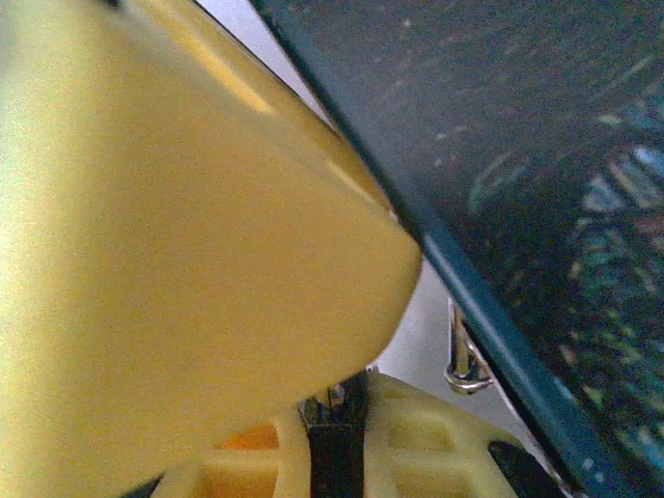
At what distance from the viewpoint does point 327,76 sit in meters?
0.063

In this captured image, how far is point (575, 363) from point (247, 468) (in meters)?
0.047

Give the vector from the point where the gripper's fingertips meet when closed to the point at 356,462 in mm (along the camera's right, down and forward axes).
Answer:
(3, 1, -28)

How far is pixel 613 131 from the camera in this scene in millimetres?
50

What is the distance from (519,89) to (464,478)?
5.6cm

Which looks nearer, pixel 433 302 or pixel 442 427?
pixel 442 427

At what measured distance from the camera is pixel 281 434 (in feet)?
0.218

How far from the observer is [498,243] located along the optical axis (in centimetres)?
5.3

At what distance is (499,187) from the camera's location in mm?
53

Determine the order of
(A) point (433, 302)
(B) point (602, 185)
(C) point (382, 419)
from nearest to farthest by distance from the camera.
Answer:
(B) point (602, 185), (C) point (382, 419), (A) point (433, 302)

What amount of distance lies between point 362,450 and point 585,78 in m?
0.064

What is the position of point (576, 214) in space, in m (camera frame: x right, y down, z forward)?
(0.030, -0.004, 0.050)

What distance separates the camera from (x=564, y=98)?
52 millimetres

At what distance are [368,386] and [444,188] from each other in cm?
4.6

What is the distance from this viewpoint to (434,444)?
2.90 inches

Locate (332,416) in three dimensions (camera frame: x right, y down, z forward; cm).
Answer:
(0.0, 3.0, 7.2)

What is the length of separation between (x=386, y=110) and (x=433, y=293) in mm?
83

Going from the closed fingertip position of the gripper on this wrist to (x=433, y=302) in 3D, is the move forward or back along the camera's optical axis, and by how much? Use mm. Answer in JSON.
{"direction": "forward", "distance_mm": 37}

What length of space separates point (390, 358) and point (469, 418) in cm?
6.3

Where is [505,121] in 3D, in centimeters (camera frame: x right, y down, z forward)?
(2.3, -1.7, 5.4)

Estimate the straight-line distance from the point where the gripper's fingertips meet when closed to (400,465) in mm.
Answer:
37

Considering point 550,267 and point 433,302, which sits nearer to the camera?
point 550,267

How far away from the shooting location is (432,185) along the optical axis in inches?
2.22

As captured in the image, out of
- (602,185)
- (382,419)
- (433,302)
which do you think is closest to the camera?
(602,185)

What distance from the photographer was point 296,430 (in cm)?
6.7

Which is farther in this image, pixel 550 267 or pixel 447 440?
pixel 447 440
